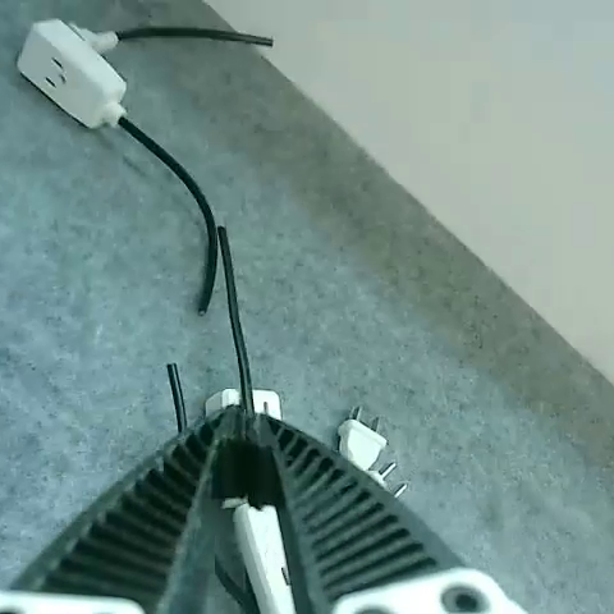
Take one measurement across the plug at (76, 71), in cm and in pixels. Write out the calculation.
Physical span ≈ 3.3 cm
Edge pixels: (52, 99), (95, 50)
Span in pixels = √((95 - 52)² + (99 - 50)²) = 65 px
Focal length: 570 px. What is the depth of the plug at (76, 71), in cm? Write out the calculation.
Distance from the camera = focal length · physical span / span in pixels = 570 · 3.3 / 65 = 28.9 cm
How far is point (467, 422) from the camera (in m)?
0.36
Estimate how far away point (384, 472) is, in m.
0.31
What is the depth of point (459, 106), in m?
0.39
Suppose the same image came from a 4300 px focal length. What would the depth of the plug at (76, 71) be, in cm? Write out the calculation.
Distance from the camera = focal length · physical span / span in pixels = 4300 · 3.3 / 65 = 218.3 cm
